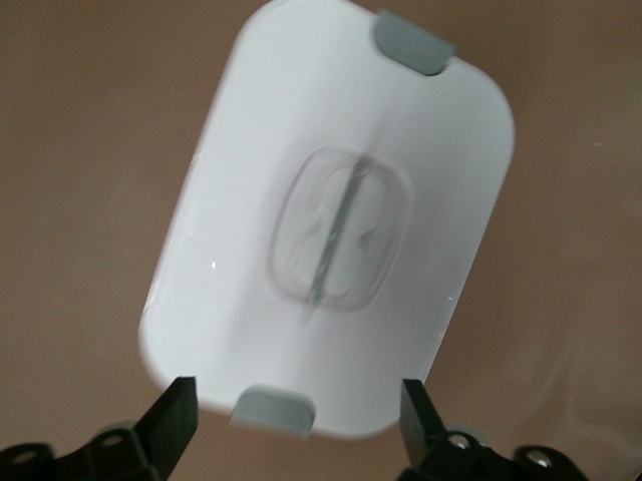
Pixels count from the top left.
<question>Tell me if the point at (333, 434) is nearer to the camera than 60 cm.</question>
<answer>yes</answer>
<question>Point to the lid, then give the depth in centimetres.</question>
<answer>(240, 252), 29 cm</answer>
